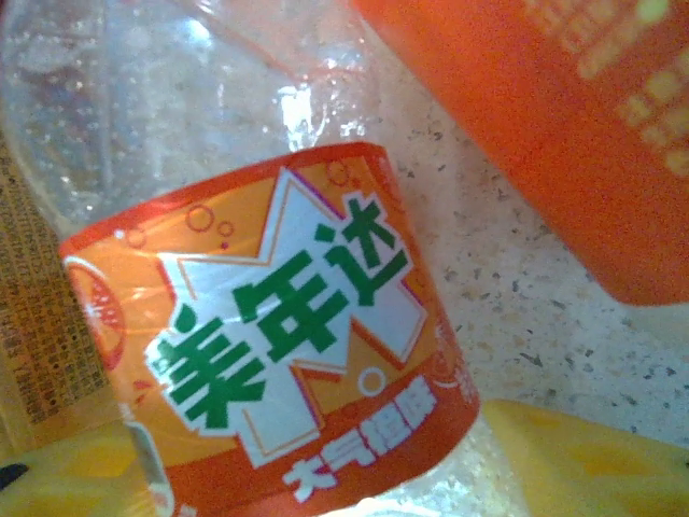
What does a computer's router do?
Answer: Directs data between networks
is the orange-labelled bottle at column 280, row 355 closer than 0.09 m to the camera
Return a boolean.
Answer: true
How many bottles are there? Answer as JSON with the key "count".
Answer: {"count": 1}
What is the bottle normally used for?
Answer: Holding a drink
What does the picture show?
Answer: A clear plastic bottle with an orange and red label bearing green Chinese characters lies on a speckled surface, with a red-orange object at the upper right and yellow gripper parts along the bottom.
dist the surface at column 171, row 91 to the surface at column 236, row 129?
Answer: 0.019 m
